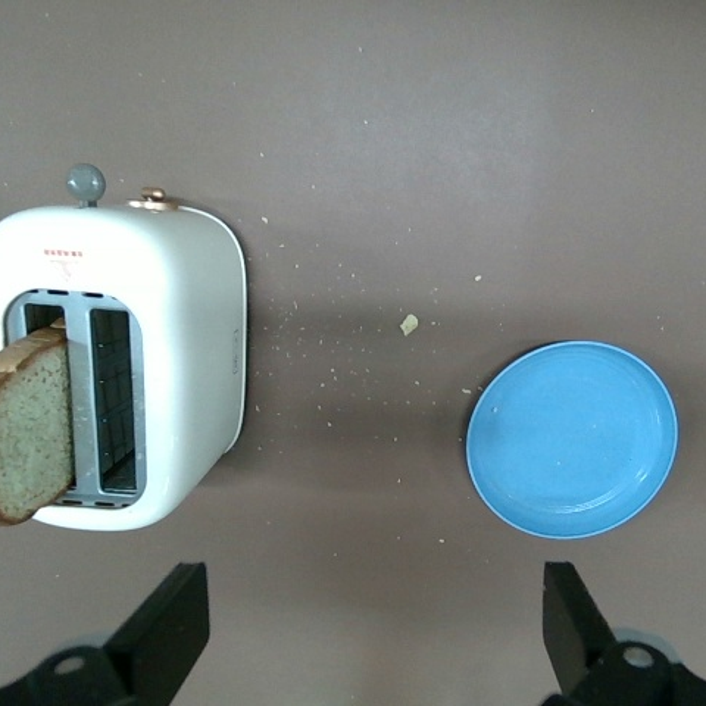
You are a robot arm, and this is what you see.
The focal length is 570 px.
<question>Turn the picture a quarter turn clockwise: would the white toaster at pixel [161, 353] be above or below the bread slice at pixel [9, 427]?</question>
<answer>below</answer>
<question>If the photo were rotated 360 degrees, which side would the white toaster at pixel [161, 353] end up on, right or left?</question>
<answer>left</answer>
